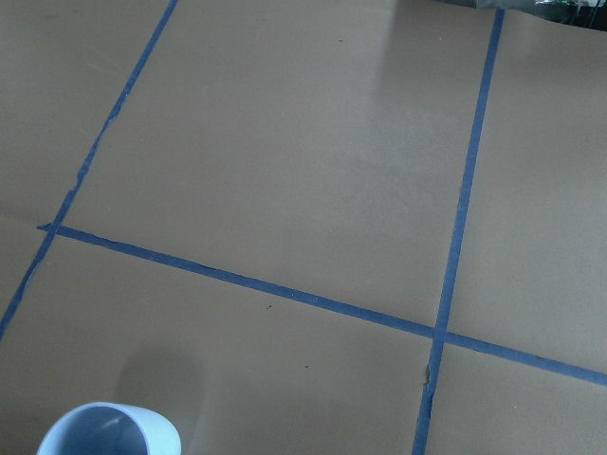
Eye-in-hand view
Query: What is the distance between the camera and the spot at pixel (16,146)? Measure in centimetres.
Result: 49.2 cm
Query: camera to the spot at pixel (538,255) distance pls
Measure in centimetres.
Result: 42.2 cm
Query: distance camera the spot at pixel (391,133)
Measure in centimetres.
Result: 47.8 cm
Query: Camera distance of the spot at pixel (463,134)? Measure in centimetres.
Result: 47.4 cm
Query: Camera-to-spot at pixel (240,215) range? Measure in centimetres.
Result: 45.0 cm
